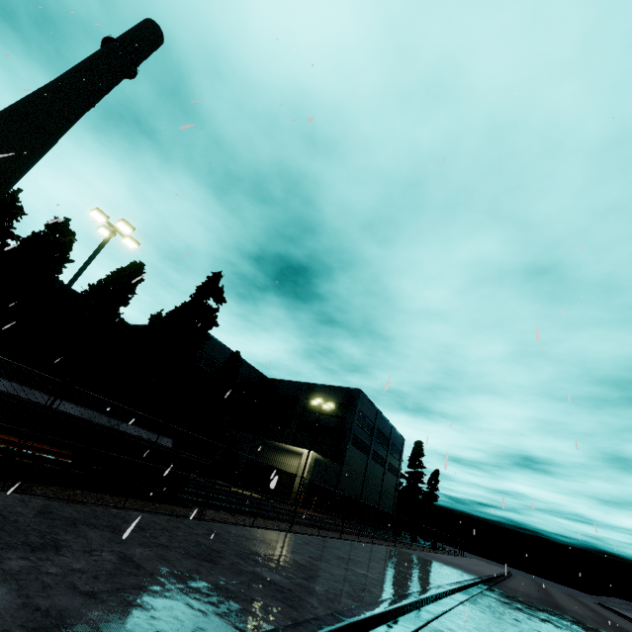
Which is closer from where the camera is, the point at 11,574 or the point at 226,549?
the point at 11,574

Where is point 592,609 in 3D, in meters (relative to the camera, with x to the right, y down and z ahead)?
(27.74, 29.69, 31.37)

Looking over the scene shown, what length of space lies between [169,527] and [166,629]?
4613 millimetres

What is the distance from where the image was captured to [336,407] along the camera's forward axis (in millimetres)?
42831

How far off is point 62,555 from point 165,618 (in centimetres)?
173

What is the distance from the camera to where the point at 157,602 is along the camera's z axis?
353 cm

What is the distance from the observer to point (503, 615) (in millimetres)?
11684

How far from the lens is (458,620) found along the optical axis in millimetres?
8620

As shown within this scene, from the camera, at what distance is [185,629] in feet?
10.4

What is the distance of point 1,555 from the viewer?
135 inches

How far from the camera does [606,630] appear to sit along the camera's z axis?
58.5 ft

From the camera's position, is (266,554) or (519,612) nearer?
(266,554)

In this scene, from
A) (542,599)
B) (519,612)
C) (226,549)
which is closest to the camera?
(226,549)

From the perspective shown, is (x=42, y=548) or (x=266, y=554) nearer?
(x=42, y=548)

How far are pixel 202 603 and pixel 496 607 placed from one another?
49.9 feet

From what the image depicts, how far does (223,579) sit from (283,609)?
3.54 feet

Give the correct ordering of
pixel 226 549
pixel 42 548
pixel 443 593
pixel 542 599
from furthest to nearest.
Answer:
pixel 542 599 → pixel 443 593 → pixel 226 549 → pixel 42 548

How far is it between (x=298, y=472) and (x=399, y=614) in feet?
87.6

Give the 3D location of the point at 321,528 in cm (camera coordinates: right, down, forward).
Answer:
(34, 1183, 1727)

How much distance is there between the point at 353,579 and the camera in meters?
7.99

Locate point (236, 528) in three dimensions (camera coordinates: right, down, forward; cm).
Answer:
(-238, 651, 952)

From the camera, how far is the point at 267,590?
5072 mm

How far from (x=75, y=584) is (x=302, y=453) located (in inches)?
1242
